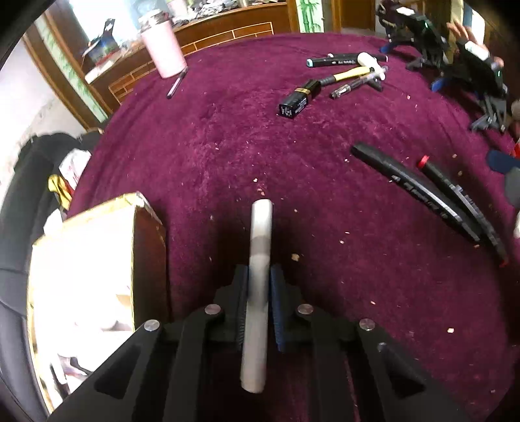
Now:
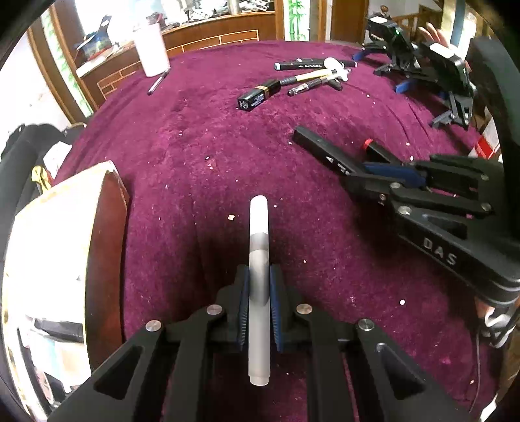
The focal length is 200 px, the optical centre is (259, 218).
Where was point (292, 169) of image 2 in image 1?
[354, 195]
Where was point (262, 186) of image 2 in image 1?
[325, 217]
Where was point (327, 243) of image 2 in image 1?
[393, 281]
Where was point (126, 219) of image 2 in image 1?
[166, 257]
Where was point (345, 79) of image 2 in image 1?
[383, 77]
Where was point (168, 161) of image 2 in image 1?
[208, 184]
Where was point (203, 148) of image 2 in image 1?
[248, 166]
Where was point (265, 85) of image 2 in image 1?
[305, 87]
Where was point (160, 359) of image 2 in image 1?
on the gripper
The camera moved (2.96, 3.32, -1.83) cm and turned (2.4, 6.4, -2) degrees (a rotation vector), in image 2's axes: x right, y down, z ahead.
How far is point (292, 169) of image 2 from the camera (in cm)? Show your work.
Match in image 1: (354, 195)
Lens distortion: too large to triangulate
Depth ~ 17.0 cm
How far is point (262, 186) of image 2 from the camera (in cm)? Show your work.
Match in image 1: (325, 217)
Lens distortion: small
With the camera's turn undone = (325, 217) rotated by (-2.4, -6.4, 2) degrees = (301, 227)
Disparity in y = 227 - 186 = 41 px
Pixels from centre = 227 - 218 = 9 px
Depth = (focal length * move down - pixels from centre * move ahead) / disparity = (200 * 3.32 - 9 * (-1.83)) / 41 = (664 - (-16.47)) / 41 = 680.47 / 41 = 16.6 cm
